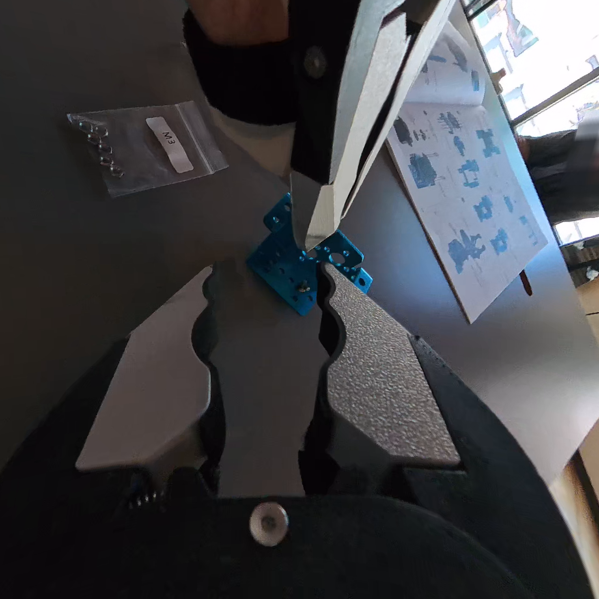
how far away is the surface at [595, 569] from the camera in this shot
Tell me briefly. Answer: I'd say 261.2cm.
distance the surface at [284, 464] and the surface at [232, 176]
Tell me briefly. Answer: Close to 14.9cm.
Work out how far the surface at [232, 176] is from the camera's viewpoint. Tell me briefly. Answer: 17.6cm from the camera.
